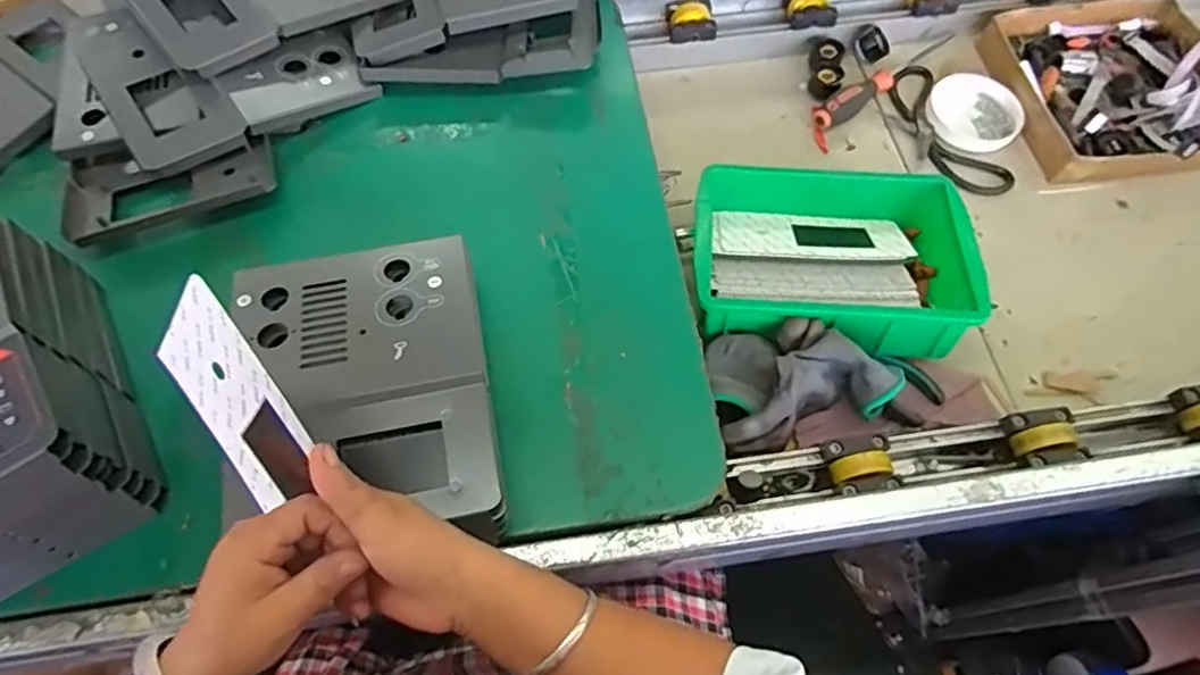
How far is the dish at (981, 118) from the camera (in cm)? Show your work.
Endpoints: (925, 113), (1024, 113)
Real span ≈ 11.3 cm
Apparent span = 1024 − 925 = 99 px
Focal length ≈ 670 px
Distance = focal length × real span / apparent span = 670 × 11.3 / 99 = 76.5 cm
